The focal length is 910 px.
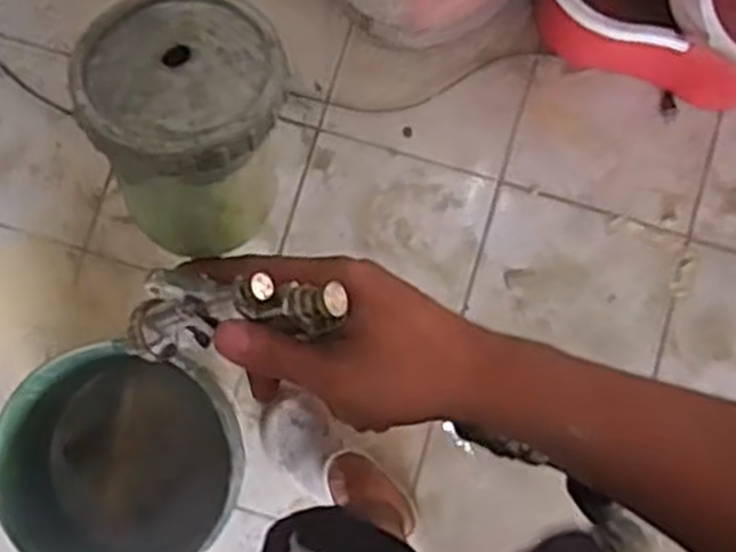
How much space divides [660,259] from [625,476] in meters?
1.13

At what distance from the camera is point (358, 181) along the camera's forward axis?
142.4 cm

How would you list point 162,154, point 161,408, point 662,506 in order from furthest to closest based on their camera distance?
point 161,408 → point 662,506 → point 162,154

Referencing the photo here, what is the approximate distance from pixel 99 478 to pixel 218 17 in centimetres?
99.7

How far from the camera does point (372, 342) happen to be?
40.7cm

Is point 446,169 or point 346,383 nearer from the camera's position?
point 346,383

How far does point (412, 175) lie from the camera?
1.44 metres

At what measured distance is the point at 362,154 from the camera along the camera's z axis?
1430 millimetres

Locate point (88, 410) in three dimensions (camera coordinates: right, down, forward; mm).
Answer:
(-392, 189, 1247)

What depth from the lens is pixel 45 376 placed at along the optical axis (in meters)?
1.06

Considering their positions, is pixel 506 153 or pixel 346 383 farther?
pixel 506 153

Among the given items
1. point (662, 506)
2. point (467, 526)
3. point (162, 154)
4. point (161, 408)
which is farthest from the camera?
point (467, 526)

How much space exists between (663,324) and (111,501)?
0.85 m

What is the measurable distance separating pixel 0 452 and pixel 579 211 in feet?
3.00

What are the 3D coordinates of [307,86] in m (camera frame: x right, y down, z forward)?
(-0.096, -0.302, 1.433)

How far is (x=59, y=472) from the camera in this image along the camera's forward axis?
122.0 centimetres

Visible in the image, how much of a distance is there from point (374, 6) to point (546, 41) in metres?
0.28

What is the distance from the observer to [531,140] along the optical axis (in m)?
1.49

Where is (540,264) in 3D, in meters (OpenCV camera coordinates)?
(0.269, -0.019, 1.465)

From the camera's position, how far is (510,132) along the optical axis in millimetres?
1505

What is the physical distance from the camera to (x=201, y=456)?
1297 mm

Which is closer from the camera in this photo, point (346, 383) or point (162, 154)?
point (162, 154)

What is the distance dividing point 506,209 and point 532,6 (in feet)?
1.06
